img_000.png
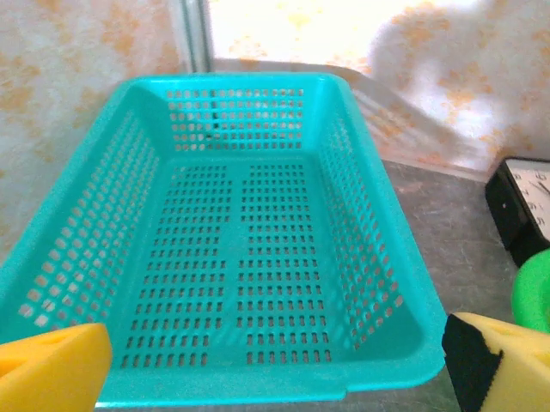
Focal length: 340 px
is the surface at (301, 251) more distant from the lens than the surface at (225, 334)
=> yes
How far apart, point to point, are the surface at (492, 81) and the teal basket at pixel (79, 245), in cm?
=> Approximately 46 centimeters.
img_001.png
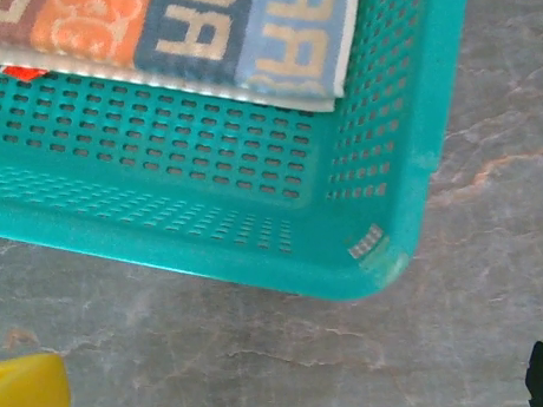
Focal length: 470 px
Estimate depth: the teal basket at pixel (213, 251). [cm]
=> 19 centimeters or so.
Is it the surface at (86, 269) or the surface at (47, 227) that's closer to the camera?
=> The surface at (47, 227), I think.
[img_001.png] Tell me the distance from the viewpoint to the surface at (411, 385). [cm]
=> 29 centimeters, roughly.
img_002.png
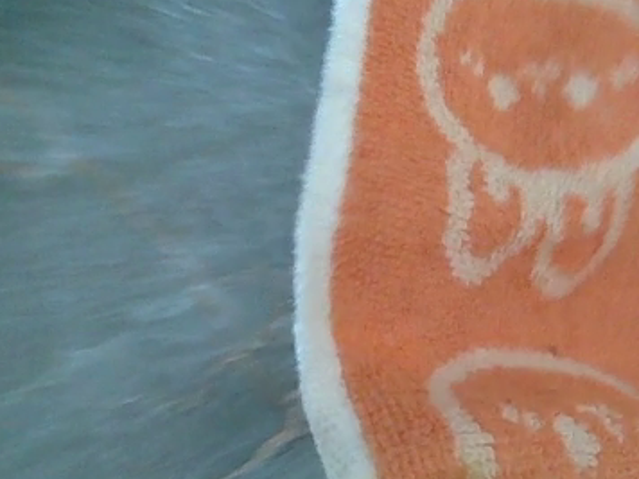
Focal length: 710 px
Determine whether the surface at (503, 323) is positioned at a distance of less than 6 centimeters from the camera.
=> no
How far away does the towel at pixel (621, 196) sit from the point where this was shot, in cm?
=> I'd say 13 centimeters.
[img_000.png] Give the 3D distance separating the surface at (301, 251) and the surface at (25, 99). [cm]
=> Around 29 centimeters.
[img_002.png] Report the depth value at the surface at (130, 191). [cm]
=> 14 centimeters.
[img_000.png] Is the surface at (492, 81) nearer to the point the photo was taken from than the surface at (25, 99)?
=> no
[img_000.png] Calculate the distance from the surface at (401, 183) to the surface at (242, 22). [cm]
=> Straight line: 30 centimeters.
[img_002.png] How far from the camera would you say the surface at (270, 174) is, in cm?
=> Its depth is about 14 centimeters.
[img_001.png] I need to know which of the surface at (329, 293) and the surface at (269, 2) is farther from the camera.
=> I think the surface at (269, 2).
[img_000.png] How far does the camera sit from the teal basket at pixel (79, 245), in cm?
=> Around 27 centimeters.
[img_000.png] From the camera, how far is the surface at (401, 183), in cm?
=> About 42 centimeters from the camera.
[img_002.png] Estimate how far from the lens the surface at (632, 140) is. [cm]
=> It's roughly 13 centimeters from the lens.
